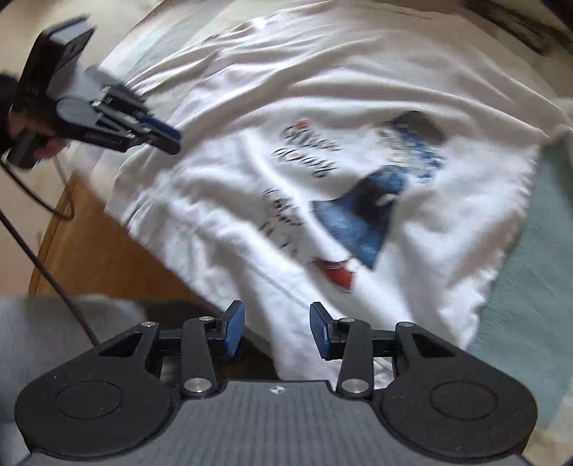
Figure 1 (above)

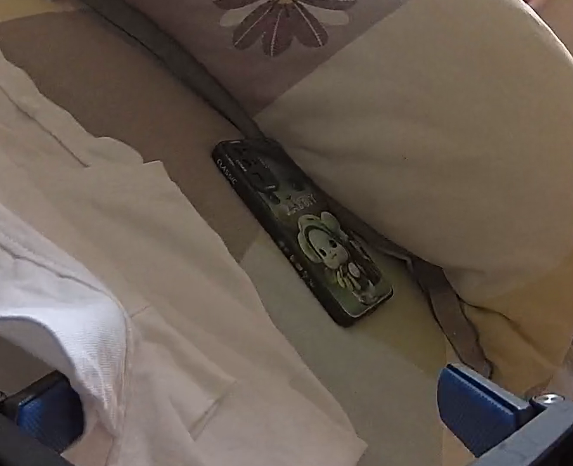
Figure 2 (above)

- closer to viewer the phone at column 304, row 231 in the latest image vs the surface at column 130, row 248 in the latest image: The surface at column 130, row 248 in the latest image
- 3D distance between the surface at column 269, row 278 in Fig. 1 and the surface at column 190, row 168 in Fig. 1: 18.0 centimetres
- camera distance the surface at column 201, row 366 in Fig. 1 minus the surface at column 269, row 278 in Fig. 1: -17.1 centimetres
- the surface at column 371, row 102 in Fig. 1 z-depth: 24.3 centimetres
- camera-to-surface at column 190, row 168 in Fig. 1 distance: 31.3 centimetres
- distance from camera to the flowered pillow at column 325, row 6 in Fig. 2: 37.8 centimetres
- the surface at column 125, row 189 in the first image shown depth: 36.2 centimetres
